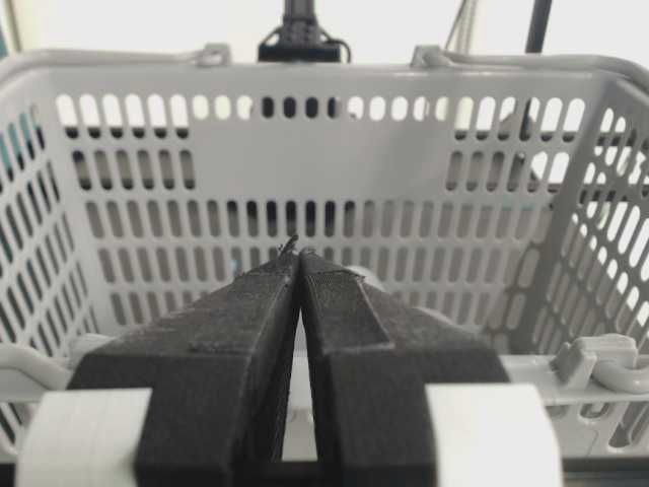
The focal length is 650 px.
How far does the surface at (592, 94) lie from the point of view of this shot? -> Around 44.0 cm
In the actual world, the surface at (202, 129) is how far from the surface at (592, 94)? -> Around 27.4 cm
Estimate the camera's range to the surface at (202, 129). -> Around 46.9 cm
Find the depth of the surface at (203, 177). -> Around 49.5 cm
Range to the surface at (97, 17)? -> Around 100.3 cm
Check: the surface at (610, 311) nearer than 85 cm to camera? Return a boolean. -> True
